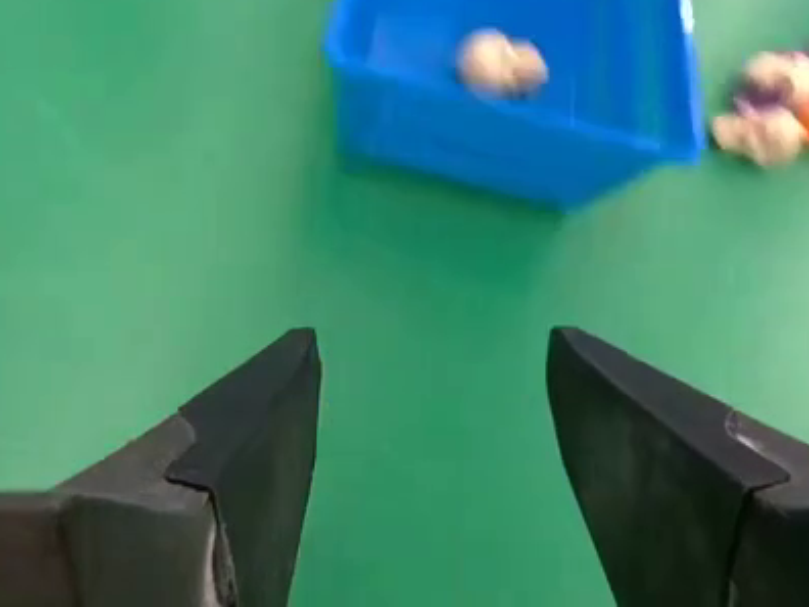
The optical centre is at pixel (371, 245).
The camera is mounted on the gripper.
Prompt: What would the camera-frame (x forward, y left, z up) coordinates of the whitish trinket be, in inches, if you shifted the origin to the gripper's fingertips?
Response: [5.0, -1.4, 3.3]

